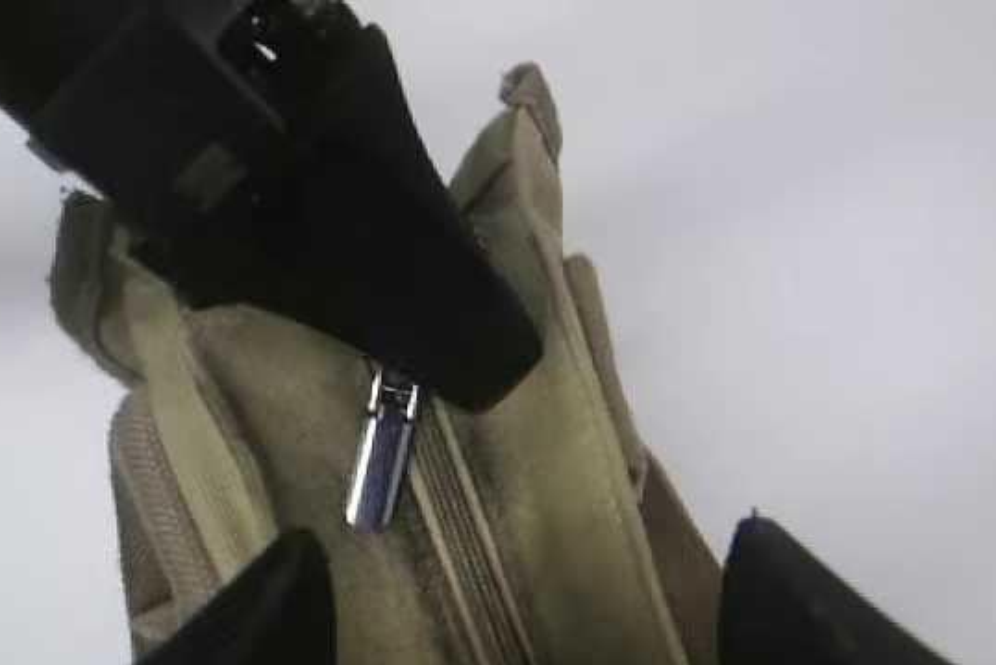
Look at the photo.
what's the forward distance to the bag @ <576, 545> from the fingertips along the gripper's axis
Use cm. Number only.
4.4
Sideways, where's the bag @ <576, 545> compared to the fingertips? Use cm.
1.0 to the right
